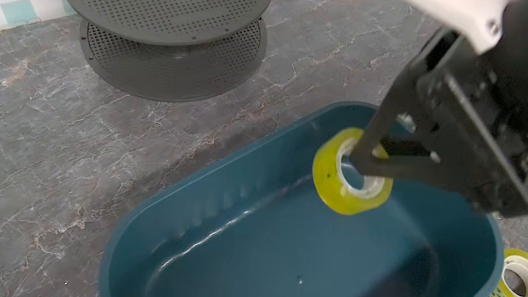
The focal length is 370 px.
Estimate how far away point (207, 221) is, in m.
0.286
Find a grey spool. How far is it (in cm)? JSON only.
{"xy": [152, 72], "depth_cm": 37.4}
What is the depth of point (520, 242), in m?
0.331
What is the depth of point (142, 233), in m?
0.239
